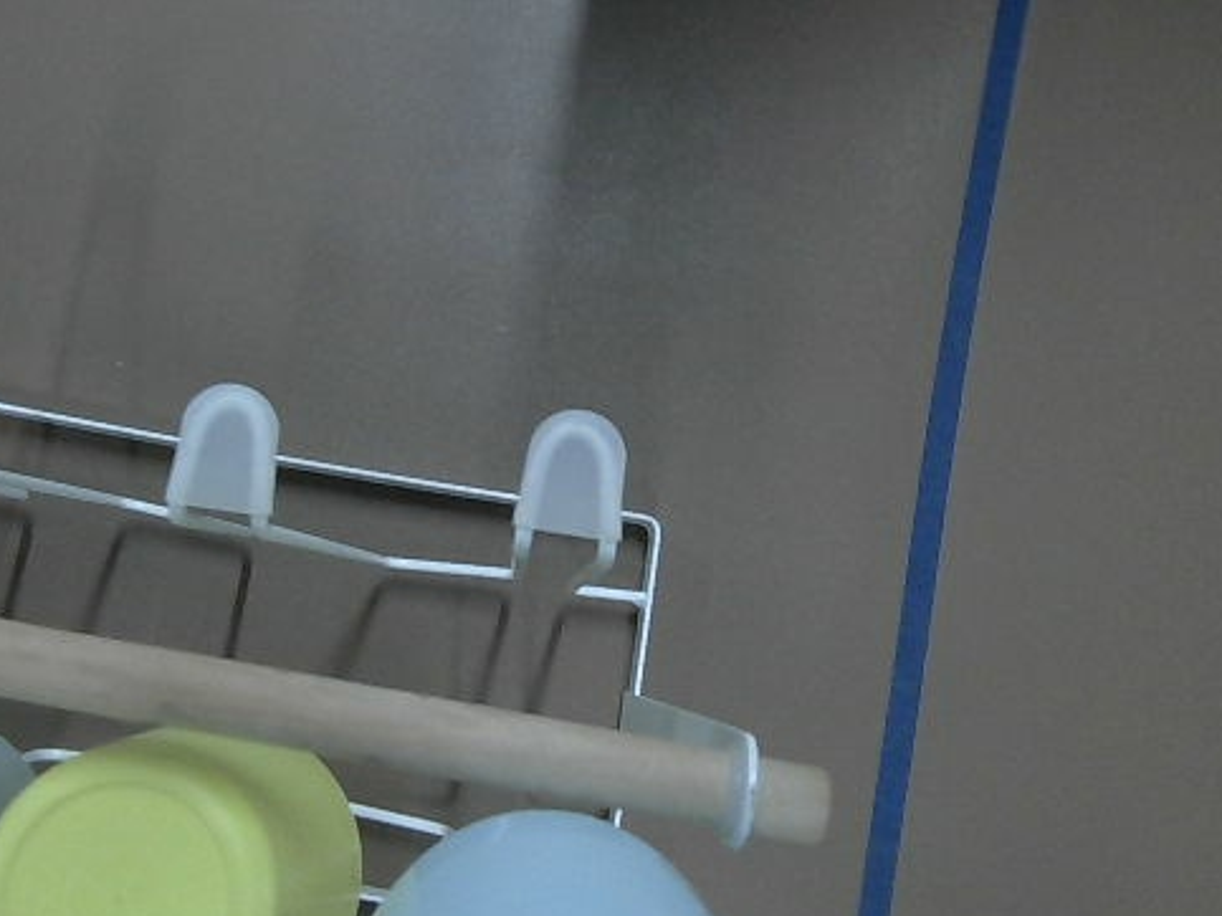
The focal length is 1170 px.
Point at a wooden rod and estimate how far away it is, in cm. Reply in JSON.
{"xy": [575, 762], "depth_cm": 20.2}
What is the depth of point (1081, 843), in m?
0.37
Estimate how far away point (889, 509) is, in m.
0.39
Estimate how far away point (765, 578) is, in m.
0.38
